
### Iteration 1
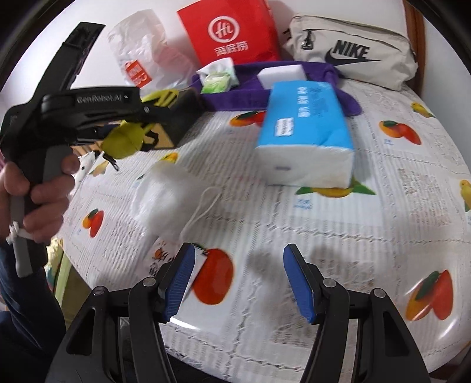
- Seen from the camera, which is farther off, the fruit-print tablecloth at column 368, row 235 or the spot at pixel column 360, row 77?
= spot at pixel column 360, row 77
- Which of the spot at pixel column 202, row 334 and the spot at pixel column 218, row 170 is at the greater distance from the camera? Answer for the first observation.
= spot at pixel column 218, row 170

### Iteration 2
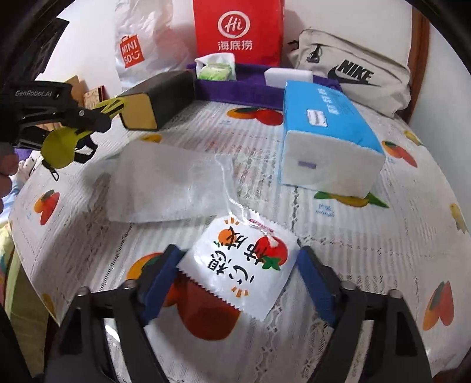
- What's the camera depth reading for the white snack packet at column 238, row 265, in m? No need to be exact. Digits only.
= 0.11

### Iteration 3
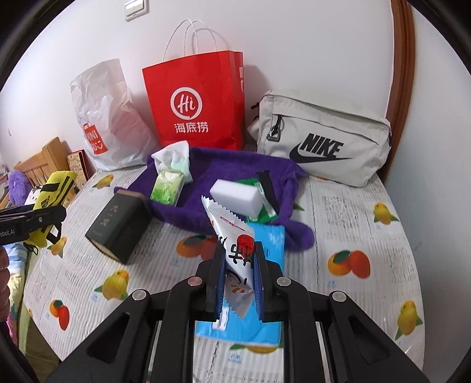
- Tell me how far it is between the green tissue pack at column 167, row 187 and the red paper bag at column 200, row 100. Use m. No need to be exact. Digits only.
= 0.21
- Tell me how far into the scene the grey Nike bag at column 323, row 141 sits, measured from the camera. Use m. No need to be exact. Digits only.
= 0.35
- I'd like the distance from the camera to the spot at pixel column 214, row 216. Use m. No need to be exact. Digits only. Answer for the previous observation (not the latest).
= 0.14
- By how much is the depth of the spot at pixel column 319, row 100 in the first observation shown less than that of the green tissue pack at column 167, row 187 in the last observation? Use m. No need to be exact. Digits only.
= 0.17

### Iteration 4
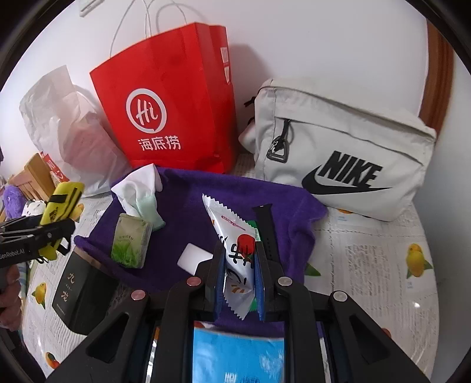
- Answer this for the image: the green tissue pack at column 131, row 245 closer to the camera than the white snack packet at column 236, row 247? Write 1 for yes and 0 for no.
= 0
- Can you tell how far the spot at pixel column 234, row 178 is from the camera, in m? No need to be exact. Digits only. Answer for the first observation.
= 0.21
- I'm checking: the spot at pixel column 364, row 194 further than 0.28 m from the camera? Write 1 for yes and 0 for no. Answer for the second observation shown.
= 0
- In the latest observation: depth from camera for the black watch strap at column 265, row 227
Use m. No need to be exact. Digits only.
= 0.26
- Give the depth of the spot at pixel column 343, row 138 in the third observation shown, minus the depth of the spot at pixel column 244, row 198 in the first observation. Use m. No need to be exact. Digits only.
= 0.14
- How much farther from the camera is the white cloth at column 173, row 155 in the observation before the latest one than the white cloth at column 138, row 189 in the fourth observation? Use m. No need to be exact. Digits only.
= 0.12
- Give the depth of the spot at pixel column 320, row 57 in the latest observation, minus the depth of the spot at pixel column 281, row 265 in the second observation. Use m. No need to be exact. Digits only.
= 0.13
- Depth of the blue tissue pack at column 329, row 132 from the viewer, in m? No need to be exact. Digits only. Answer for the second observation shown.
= 0.11
